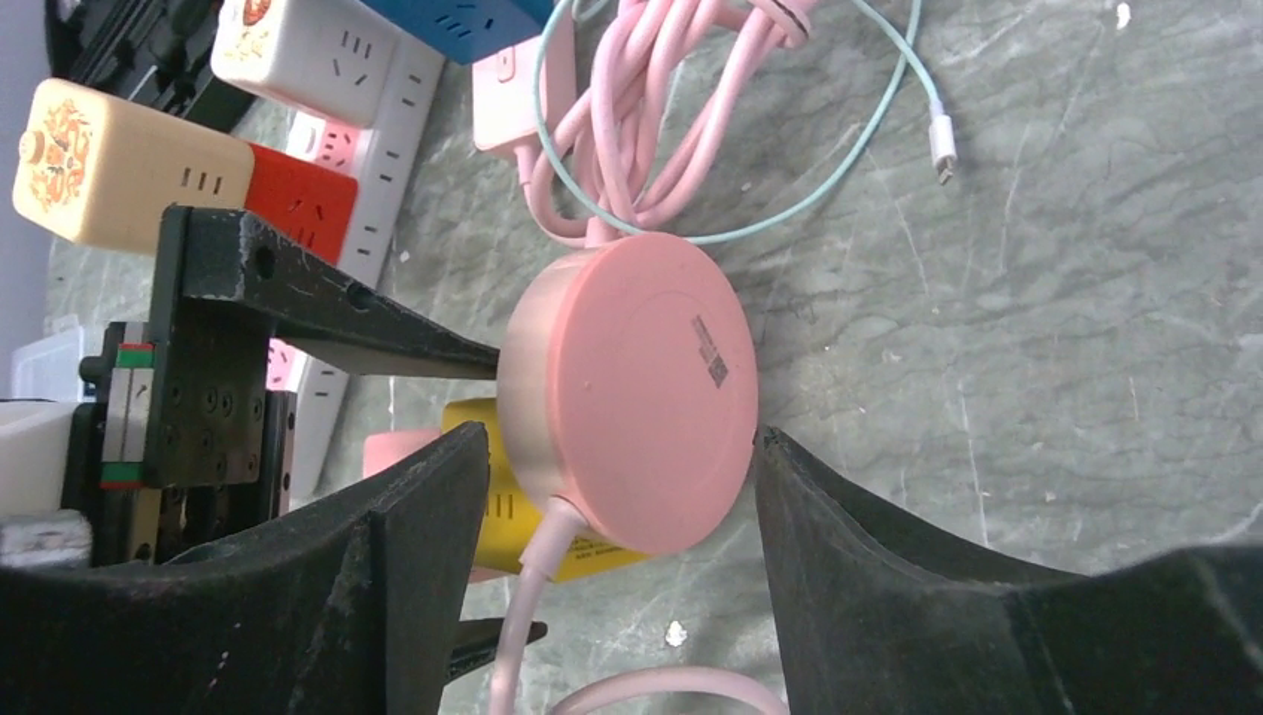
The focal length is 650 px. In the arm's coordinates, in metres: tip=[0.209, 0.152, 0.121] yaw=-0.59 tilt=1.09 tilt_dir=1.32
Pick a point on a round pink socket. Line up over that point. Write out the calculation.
Round pink socket: pixel (629, 373)
Spot straight below the gripper: (788, 434)
Gap right in the picture: about -0.019 m
Gap up in the picture: about 0.018 m
Picture right, in the arm's axes = (cos(yaw), sin(yaw)) = (cos(-0.59), sin(-0.59)) = (0.831, -0.556)
Picture up, in the arm's axes = (-sin(yaw), cos(yaw)) = (0.556, 0.831)
Move = gap right * picture right + gap up * picture up = -0.019 * (0.831, -0.556) + 0.018 * (0.556, 0.831) = (-0.006, 0.026) m
Goal = tip + move = (0.209, 0.152) + (-0.006, 0.026) = (0.203, 0.178) m
Length of the move = sqrt((-0.006)^2 + 0.026^2) = 0.027 m
Lined up to begin with (within 0.02 m)? 0.027 >= 0.02, so no
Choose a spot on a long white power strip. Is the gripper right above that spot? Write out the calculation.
Long white power strip: pixel (370, 152)
Spot straight below the gripper: (788, 434)
Gap right in the picture: about -0.211 m
Gap up in the picture: about 0.145 m
Picture right, in the arm's axes = (cos(yaw), sin(yaw)) = (cos(-0.59), sin(-0.59)) = (0.831, -0.556)
Picture up, in the arm's axes = (-sin(yaw), cos(yaw)) = (0.556, 0.831)
Move = gap right * picture right + gap up * picture up = -0.211 * (0.831, -0.556) + 0.145 * (0.556, 0.831) = (-0.095, 0.238) m
Goal = tip + move = (0.209, 0.152) + (-0.095, 0.238) = (0.114, 0.390) m
Length of the move = sqrt((-0.095)^2 + 0.238^2) = 0.256 m
Lined up (within 0.02 m)? 0.256 >= 0.02, so no
